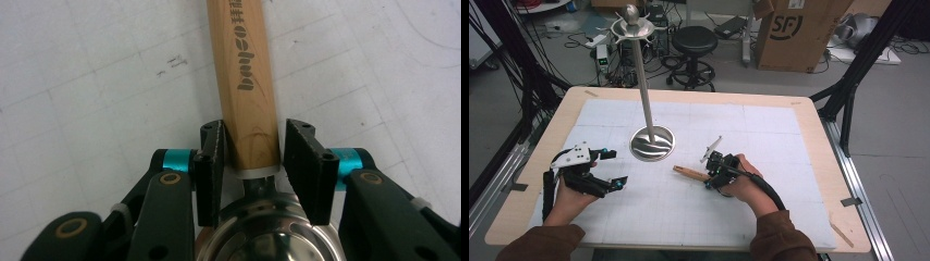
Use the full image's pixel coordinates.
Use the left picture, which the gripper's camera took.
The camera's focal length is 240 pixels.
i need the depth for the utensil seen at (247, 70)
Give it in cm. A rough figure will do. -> 9 cm from the camera.
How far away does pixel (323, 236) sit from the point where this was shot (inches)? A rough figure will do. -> The depth is 3 in.
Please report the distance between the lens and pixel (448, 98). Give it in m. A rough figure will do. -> I'd estimate 0.11 m.
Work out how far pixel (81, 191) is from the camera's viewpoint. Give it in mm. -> The depth is 109 mm.
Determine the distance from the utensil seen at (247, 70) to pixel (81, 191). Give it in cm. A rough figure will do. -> Best guess: 9 cm.
